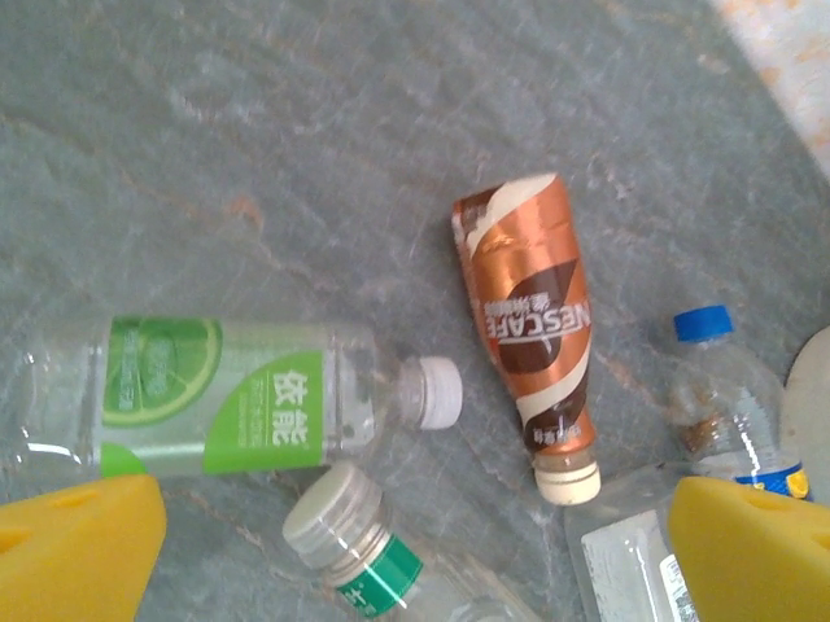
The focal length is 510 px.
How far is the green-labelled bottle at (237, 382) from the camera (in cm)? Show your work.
Actual span: about 5.3 cm
Endpoints: (237, 322), (237, 472)
Apparent span = 472 - 322 = 150 px
Depth = focal length * actual span / apparent span = 510 * 5.3 / 150 = 18.0 cm
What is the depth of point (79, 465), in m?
0.162
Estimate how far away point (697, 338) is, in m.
0.306
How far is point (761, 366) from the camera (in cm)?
29.4
